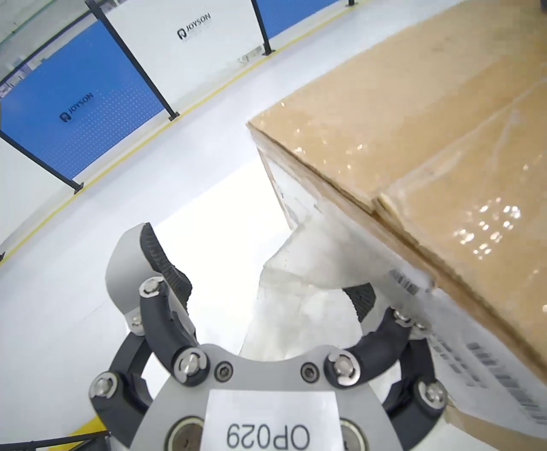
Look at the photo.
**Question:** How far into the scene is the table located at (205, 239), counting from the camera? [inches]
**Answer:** It's about 12.7in away.

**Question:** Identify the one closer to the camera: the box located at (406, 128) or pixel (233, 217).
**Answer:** That's the box located at (406, 128).

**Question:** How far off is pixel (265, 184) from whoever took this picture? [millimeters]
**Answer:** It's roughly 342mm from the lens.

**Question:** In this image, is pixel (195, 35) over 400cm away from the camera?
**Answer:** No.

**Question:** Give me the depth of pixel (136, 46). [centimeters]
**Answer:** 186.5cm or so.

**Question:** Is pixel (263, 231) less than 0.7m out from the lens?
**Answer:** Yes.

